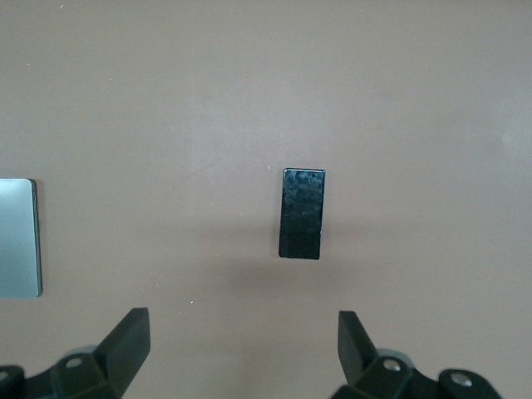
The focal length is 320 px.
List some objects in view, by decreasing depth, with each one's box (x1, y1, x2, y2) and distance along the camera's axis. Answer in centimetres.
1. silver laptop: [0, 179, 42, 298], 56.2 cm
2. black smartphone: [279, 168, 325, 259], 55.8 cm

